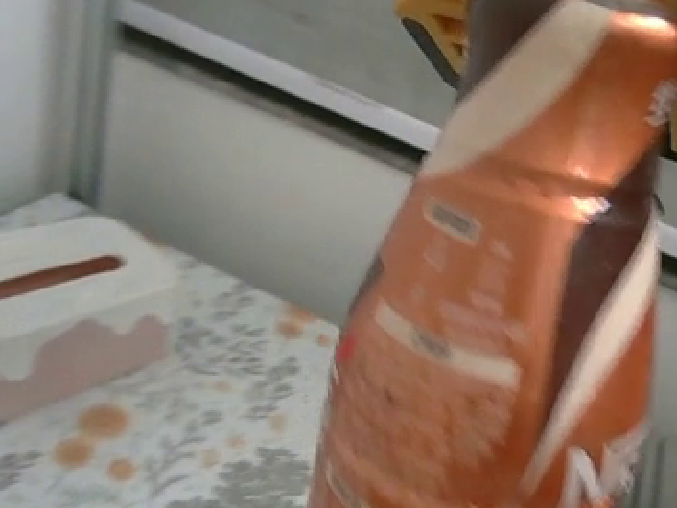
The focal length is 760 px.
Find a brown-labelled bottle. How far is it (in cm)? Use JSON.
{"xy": [486, 426], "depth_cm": 11.2}
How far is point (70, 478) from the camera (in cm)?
55.6
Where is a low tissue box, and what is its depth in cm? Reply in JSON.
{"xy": [22, 319], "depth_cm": 55.4}
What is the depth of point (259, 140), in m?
0.909
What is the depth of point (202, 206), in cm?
97.2
